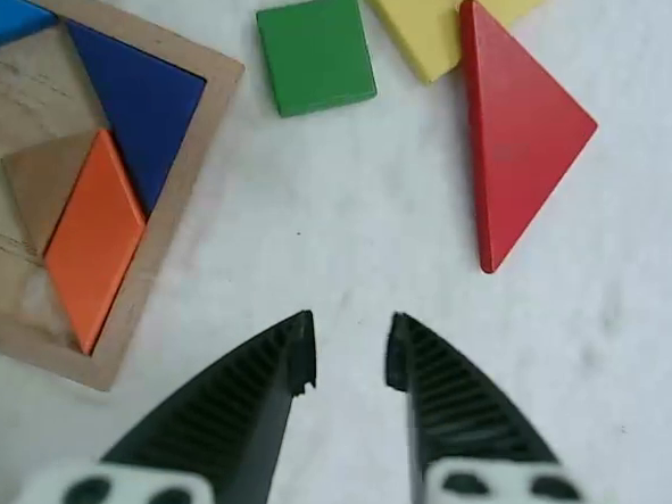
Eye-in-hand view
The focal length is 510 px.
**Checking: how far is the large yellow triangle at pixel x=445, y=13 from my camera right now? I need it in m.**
0.181 m

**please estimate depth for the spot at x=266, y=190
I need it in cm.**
18.6 cm

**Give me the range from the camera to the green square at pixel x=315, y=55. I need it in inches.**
6.9 in

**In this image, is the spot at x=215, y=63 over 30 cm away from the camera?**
No

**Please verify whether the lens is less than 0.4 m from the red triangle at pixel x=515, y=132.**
Yes

